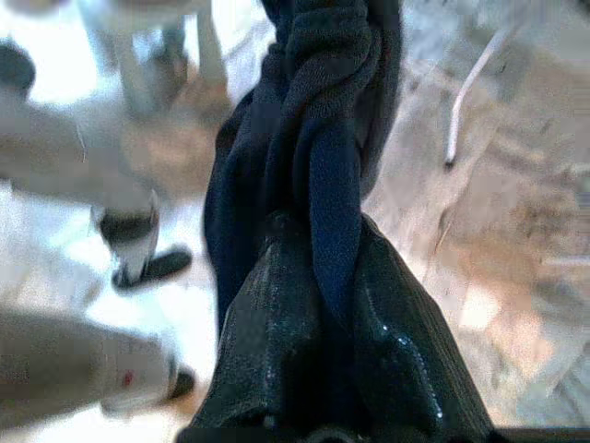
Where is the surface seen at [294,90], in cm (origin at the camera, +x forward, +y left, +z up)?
(8.7, 0.0, 2.9)

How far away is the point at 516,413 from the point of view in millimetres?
850

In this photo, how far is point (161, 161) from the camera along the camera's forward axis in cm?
100.4

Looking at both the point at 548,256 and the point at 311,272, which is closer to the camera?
the point at 311,272

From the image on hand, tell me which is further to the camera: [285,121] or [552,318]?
[552,318]

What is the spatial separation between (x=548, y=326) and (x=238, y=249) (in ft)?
3.575

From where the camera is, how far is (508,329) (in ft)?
3.026

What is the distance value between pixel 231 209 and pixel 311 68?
4.0 centimetres

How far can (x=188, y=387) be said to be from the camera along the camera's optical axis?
29.76 inches

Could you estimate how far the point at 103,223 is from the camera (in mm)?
543

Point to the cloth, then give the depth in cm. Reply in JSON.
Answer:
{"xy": [323, 166], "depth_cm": 7.6}

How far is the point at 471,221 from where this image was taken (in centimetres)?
103.5

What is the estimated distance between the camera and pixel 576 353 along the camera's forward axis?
0.919 m

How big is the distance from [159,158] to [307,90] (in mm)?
1005

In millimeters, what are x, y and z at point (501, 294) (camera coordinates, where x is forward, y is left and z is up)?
(954, -524, -196)

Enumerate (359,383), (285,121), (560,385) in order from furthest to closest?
(560,385) > (285,121) > (359,383)

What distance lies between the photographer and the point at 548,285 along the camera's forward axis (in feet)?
3.215

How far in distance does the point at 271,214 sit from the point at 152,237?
609 millimetres
